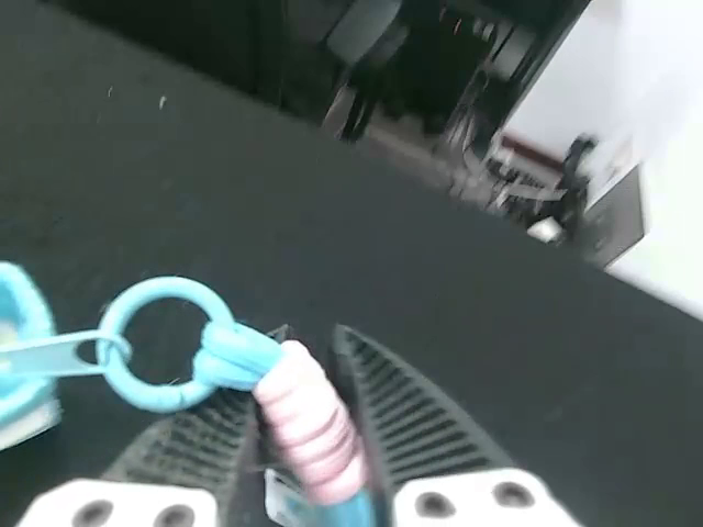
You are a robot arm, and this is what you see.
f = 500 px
**Question:** I'd like the distance from the camera to the spot at x=121, y=437. (in mm) Format: JSON
**Answer:** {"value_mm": 263}

**Question:** What's the depth of the spot at x=199, y=505 in this frame? (in mm) Format: JSON
**Answer:** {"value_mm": 75}

**Question:** Checking: how far is the spot at x=121, y=437 from the spot at x=409, y=445? (in mm) Format: JSON
**Answer:** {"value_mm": 227}

**Question:** Please tell me the depth of the spot at x=409, y=445 as seen from the camera. (in mm) Format: JSON
**Answer:** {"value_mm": 88}

**Question:** Work out how far the spot at x=174, y=494 is from the camera's viewpoint. (in mm) Format: JSON
**Answer:** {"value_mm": 74}

**Question:** For the spot at x=290, y=192 and the spot at x=263, y=26, whose distance to the camera is larger? Format: JSON
**Answer:** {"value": "spot at x=263, y=26"}

**Question:** Let me know the depth of the spot at x=136, y=58. (in mm) Format: JSON
**Answer:** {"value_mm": 430}

**Question:** Measure the spot at x=263, y=26 to the spot at x=290, y=192, straight line. (in mm) Format: JSON
**Answer:** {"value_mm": 309}

